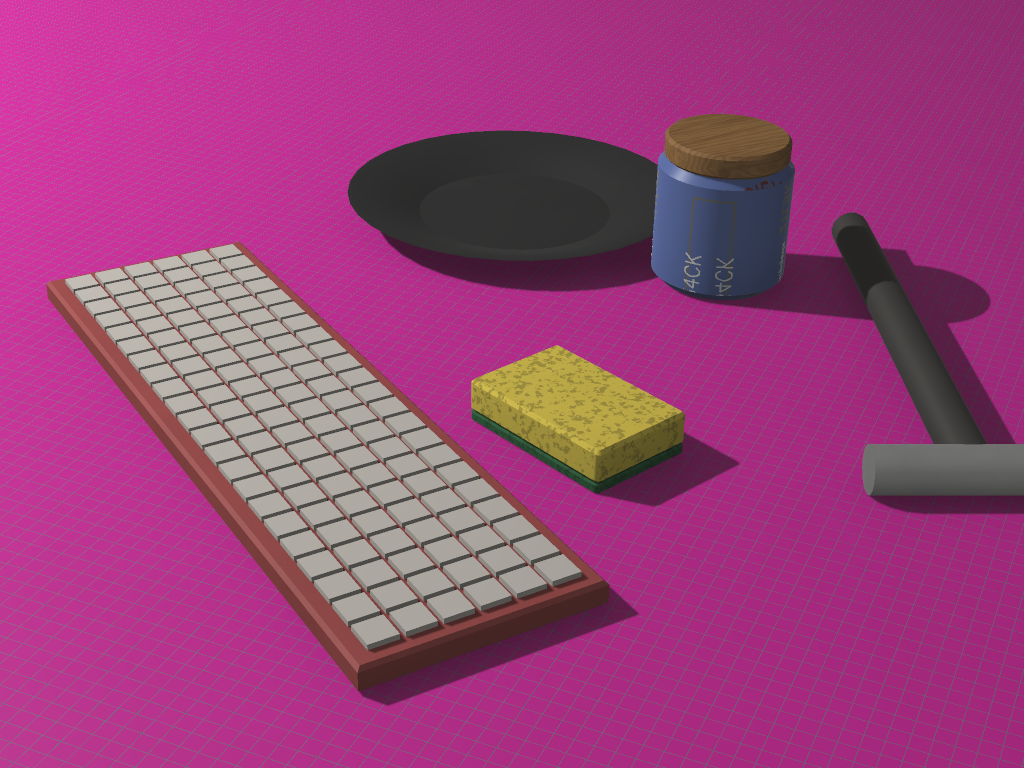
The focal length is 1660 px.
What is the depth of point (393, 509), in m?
0.81
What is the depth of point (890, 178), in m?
1.25
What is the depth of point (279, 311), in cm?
99.7
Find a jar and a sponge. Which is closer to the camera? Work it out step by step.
Jar: pixel (722, 206), depth ≈ 102.5 cm
Sponge: pixel (577, 418), depth ≈ 87.7 cm
Comparison: 87.7 < 102.5
Closer to the camera: sponge
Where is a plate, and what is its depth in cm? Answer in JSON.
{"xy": [509, 195], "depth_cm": 119.4}
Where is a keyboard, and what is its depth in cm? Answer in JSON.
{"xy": [323, 465], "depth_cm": 84.8}
